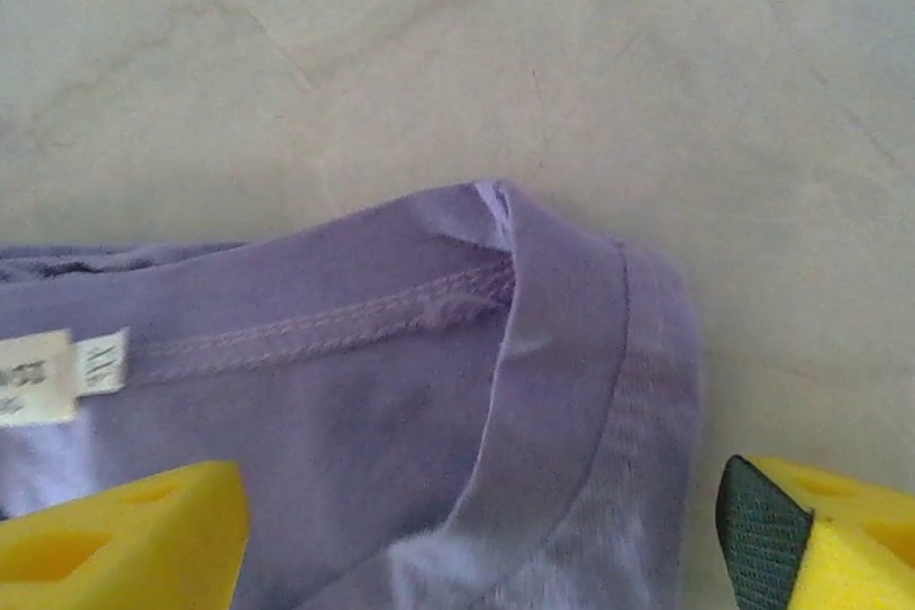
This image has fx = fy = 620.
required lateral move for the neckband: right
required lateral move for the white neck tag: left
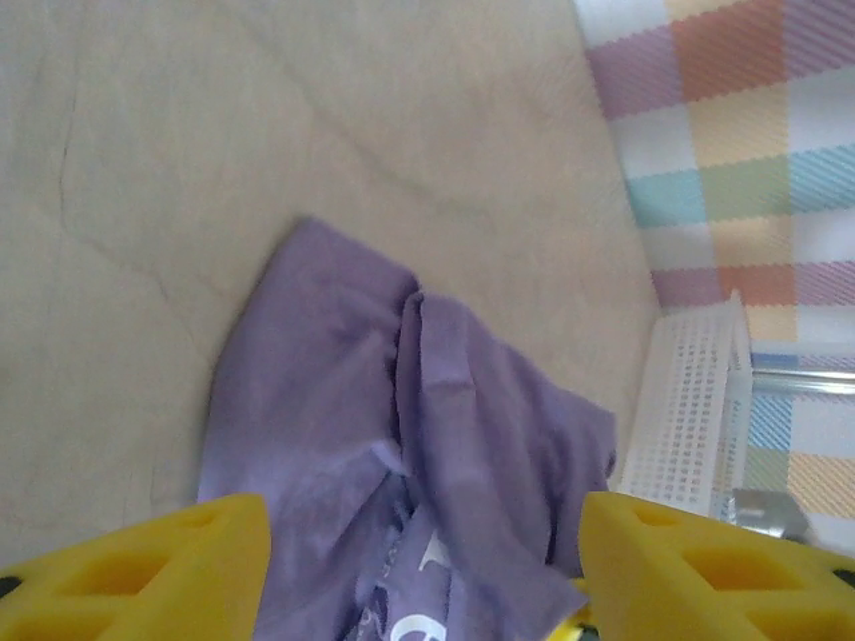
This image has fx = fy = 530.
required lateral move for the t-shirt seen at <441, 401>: right
